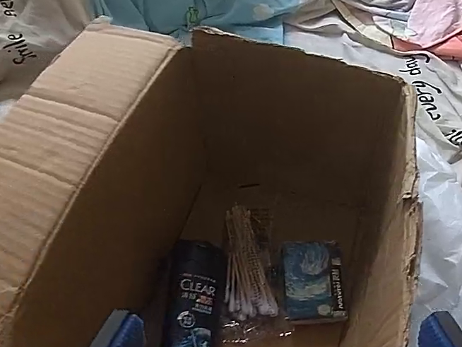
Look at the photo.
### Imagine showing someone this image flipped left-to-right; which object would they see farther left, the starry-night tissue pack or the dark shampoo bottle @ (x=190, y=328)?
the starry-night tissue pack

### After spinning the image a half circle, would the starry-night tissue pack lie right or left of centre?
left

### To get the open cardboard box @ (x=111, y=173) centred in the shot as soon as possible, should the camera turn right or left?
left

